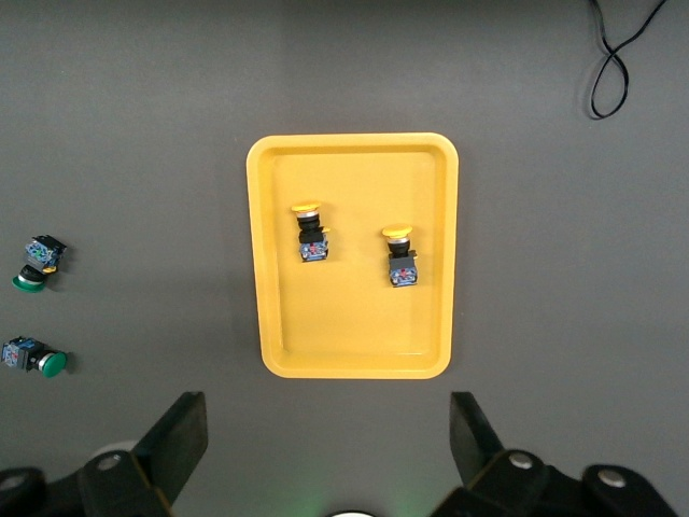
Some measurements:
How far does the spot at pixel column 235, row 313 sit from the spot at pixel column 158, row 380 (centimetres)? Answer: 17.4
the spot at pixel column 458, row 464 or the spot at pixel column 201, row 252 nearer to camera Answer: spot at pixel column 458, row 464
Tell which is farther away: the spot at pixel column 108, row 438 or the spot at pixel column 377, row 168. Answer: spot at pixel column 108, row 438
